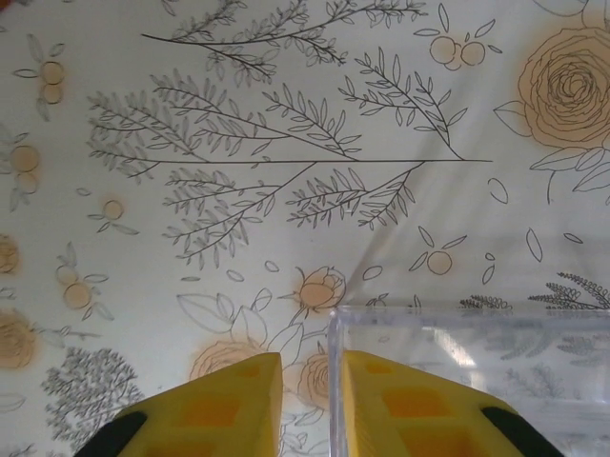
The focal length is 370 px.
How much distance separates the camera from the surface at column 416, row 175?
a. 4.9 cm
b. 13.9 cm
c. 7.0 cm
d. 9.8 cm
b.
Which of the two, the surface at column 95, row 379 or the surface at column 445, row 128, is further from the camera?
a. the surface at column 95, row 379
b. the surface at column 445, row 128
a.
Compute the depth of the surface at column 545, row 351 in camera coordinates.
a. 14.3 cm
b. 48.1 cm
c. 88.2 cm
d. 26.2 cm
a.
